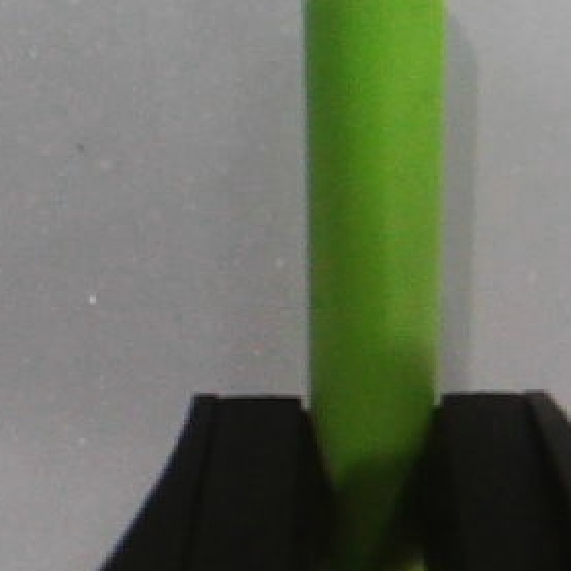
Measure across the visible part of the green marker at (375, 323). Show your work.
True size ≈ 1.4 cm
Endpoints: (310, 323), (438, 323)
Size in pixels = 438 - 310 = 128 px
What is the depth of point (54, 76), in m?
0.123
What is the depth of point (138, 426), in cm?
13.0
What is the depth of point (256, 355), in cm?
12.8
